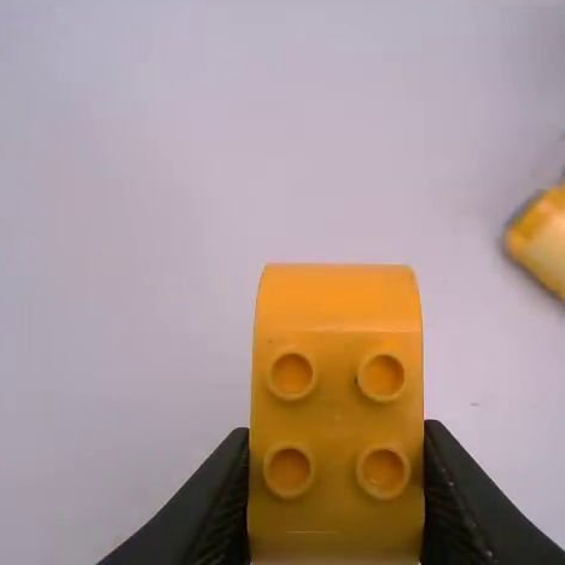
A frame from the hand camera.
Across and up/down, how far is the block at pixel <337, 390> from where the TCP is pointing?

Left 0 mm; up 18 mm.

